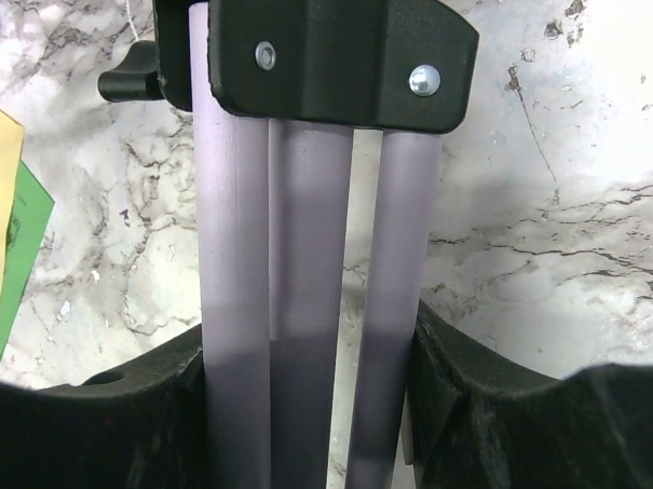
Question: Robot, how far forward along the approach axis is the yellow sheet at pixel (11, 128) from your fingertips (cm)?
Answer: 14.2 centimeters

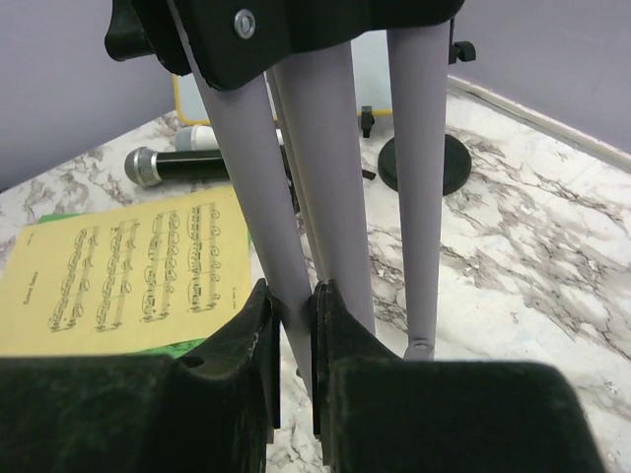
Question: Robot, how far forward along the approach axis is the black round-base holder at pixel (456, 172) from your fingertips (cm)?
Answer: 26.8 centimeters

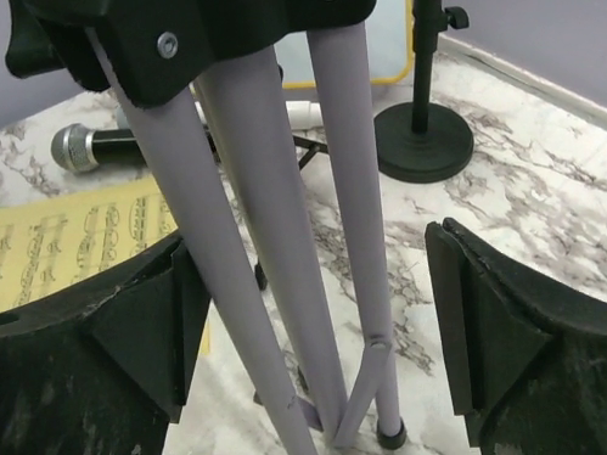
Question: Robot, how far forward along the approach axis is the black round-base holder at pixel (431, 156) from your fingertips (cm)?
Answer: 23.1 centimeters

